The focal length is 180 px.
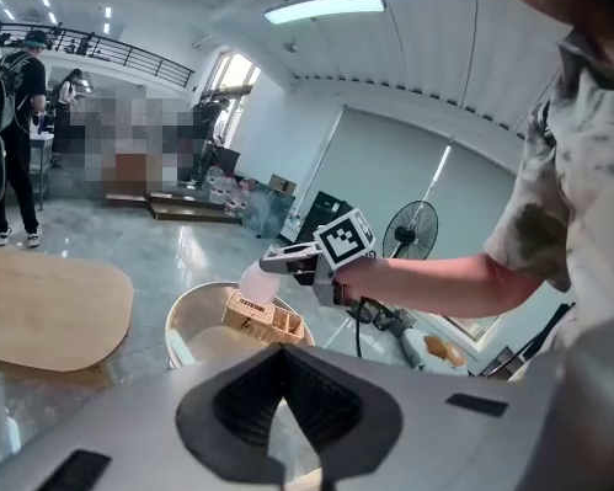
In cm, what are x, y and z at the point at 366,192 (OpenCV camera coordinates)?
(90.3, -79.9, 275.0)

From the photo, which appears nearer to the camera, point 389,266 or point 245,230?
point 389,266

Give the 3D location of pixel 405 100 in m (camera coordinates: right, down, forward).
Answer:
(1.465, -2.060, 2.163)

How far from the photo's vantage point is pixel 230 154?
3.277 metres

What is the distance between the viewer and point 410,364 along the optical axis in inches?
65.54

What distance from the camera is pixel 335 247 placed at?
10.95 inches

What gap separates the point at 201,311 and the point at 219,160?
334.0cm

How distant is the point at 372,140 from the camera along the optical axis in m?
2.675

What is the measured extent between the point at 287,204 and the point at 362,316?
203.6cm

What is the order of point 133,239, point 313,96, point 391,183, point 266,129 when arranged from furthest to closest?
point 266,129 → point 313,96 → point 391,183 → point 133,239

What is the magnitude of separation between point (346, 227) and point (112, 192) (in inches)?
117.07

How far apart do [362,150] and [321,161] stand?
0.690 meters

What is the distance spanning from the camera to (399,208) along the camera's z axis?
2.556m

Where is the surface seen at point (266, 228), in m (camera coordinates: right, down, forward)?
(-0.654, -0.282, 2.942)

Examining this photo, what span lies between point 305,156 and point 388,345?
3057mm

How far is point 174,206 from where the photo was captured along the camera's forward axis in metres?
2.249

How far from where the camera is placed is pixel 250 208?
9.775 feet

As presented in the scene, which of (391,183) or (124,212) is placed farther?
(391,183)

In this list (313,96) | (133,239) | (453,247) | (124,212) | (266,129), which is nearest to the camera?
(133,239)

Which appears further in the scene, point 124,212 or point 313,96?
point 313,96

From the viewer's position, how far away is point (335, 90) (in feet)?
8.671

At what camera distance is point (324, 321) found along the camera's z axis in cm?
177.5

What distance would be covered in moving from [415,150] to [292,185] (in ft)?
6.558
